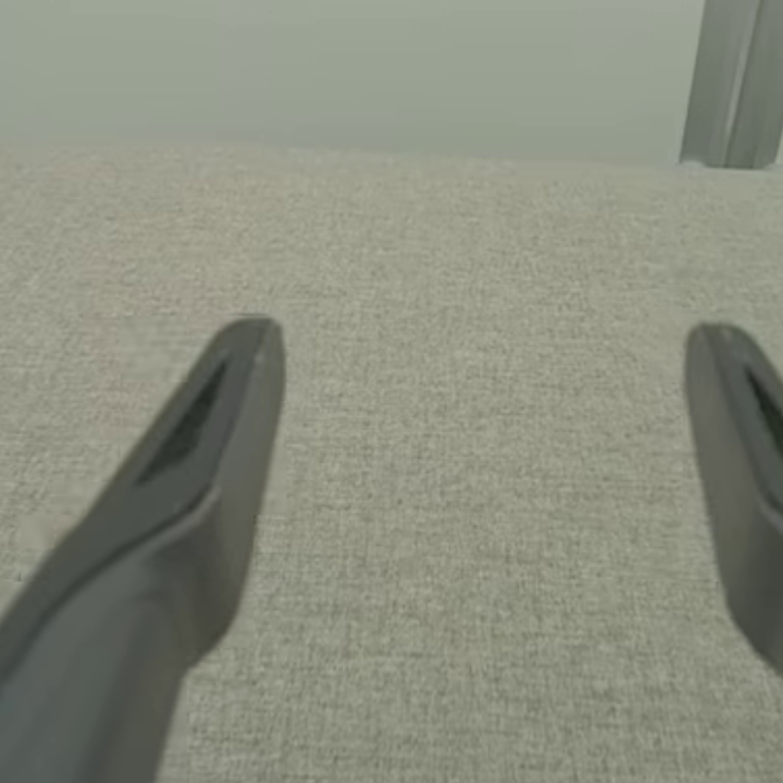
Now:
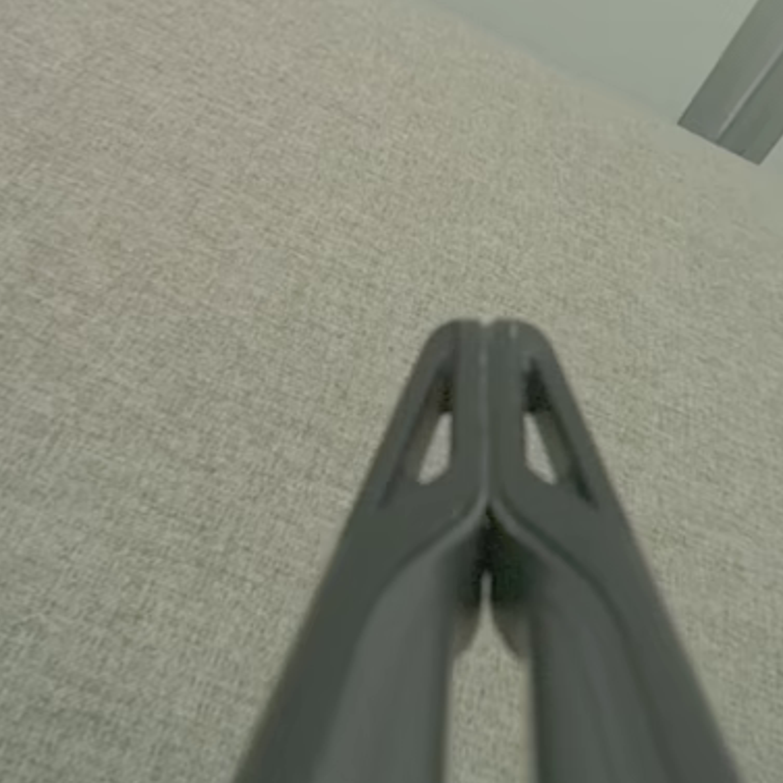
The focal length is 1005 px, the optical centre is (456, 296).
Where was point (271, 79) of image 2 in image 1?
[234, 291]
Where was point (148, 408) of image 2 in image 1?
hidden
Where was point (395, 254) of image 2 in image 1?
[383, 408]
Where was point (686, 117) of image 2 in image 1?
[684, 142]
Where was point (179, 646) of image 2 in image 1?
out of view
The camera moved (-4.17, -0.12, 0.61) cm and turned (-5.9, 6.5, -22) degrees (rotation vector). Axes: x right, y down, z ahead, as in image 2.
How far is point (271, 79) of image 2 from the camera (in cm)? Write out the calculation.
Match in image 1: (234, 291)
Lens distortion: small
With the camera's turn undone = (234, 291) rotated by (5.9, -6.5, 22) degrees = (150, 79)
Shift in x = 150 − 271 = -121 px
Pixels from centre = 150 − 456 = -306 px
Depth = (focal length × move right − pixels from centre × move ahead) / shift = (1005 × (-4.17) − (-306) × 0.61) / (-121) = (-4190.85 − (-186.66)) / (-121) = -4004.19 / (-121) = 33.1 cm
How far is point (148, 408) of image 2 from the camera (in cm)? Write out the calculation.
Match in image 1: hidden, so can't triangulate
Estimated depth ≈ 21.5 cm
